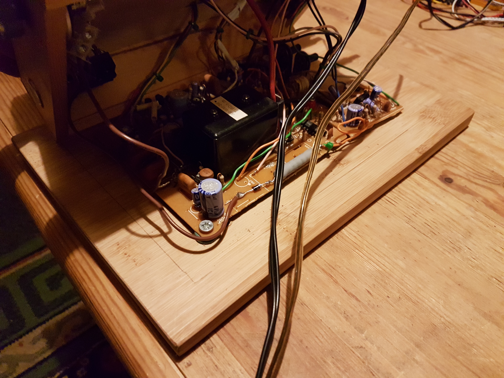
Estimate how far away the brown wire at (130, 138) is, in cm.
20.0
